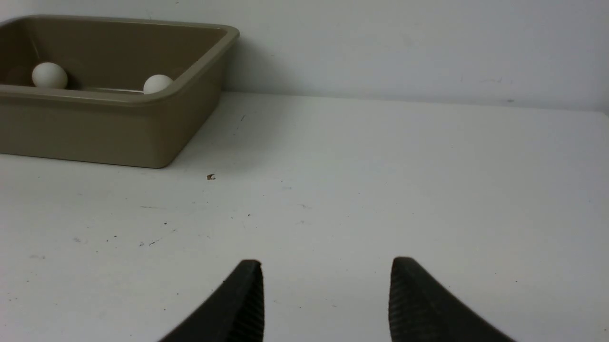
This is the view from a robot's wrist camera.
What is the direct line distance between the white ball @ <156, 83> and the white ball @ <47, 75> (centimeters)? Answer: Approximately 15.3 centimetres.
